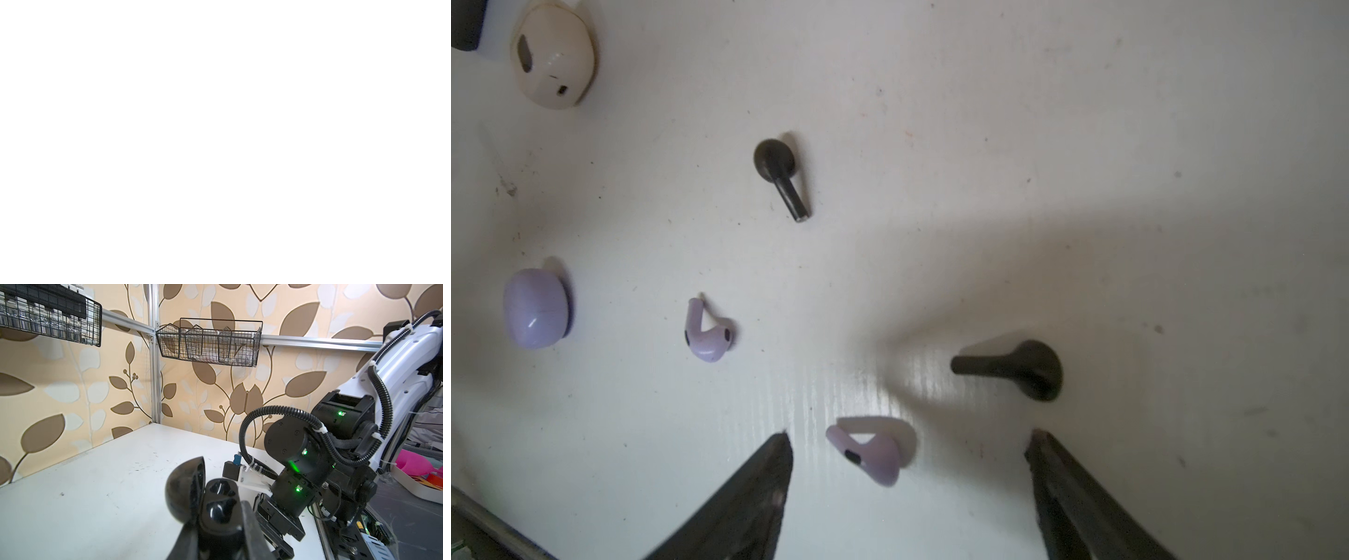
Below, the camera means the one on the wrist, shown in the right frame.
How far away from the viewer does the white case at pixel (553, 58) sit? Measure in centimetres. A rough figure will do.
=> 17 centimetres
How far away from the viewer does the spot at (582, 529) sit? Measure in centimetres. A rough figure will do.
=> 21 centimetres
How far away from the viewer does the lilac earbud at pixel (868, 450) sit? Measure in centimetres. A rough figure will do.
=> 11 centimetres
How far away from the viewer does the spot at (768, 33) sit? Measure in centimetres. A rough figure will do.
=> 13 centimetres
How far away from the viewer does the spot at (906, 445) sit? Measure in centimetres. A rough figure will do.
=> 12 centimetres
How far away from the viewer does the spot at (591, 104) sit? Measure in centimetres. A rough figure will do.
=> 19 centimetres
